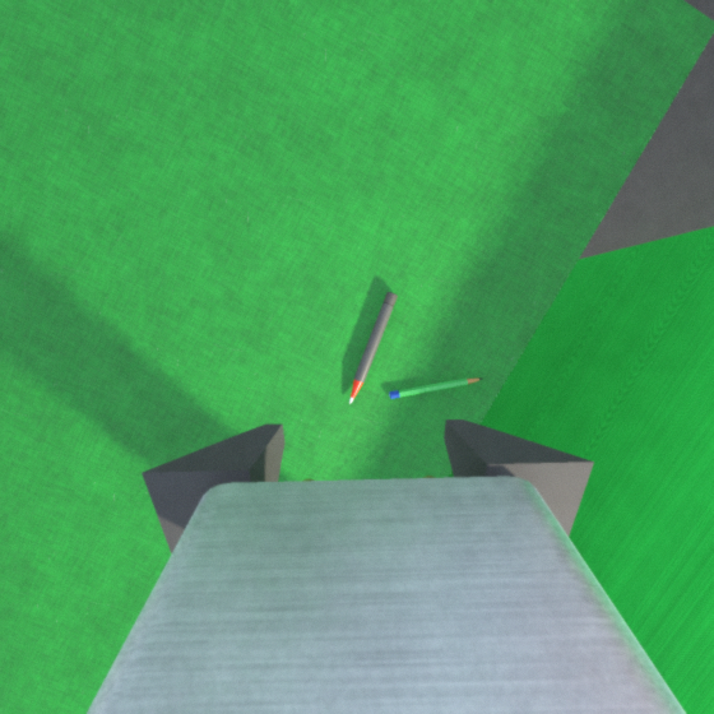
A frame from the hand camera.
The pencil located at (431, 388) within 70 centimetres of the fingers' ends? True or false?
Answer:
True
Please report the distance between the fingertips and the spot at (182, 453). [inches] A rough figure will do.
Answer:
Measured from the fingertips, the spot at (182, 453) is 14 inches away.
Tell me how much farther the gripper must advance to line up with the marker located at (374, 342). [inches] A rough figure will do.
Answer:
The fingertips would draw level with the marker located at (374, 342) after a forward move of 10 inches.
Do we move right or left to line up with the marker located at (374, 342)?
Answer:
To reach the marker located at (374, 342), the hand has to go right.
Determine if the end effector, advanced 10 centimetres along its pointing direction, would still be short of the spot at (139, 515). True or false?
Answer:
True
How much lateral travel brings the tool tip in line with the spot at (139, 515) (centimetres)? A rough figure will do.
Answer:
The lateral offset of the spot at (139, 515) from the gripper fingertips is 28 centimetres to the left.
